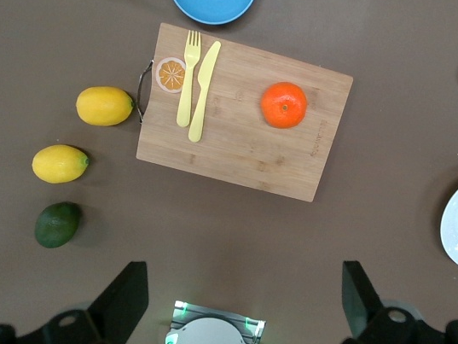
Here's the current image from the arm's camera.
Operator: In gripper-forward terms, how far away is the cutting board at pixel (x=240, y=151) from the tips?
Robot: 0.426 metres
Operator: In the image from the wrist camera, what shift lines the gripper up on the cutting board at pixel (x=240, y=151)?
Robot: 0.037 metres to the left; 0.009 metres up
Operator: How far to the side of the end effector does the orange at pixel (x=284, y=102) lie?
Robot: 0.036 metres to the right
Operator: Looking at this wrist-camera photo, should the end effector go up or down to be pointed right at the orange at pixel (x=284, y=102)?
Robot: Up
Operator: If we only count the gripper's forward direction, how far is the orange at pixel (x=284, y=102) from the fingertips?
Robot: 0.352 metres
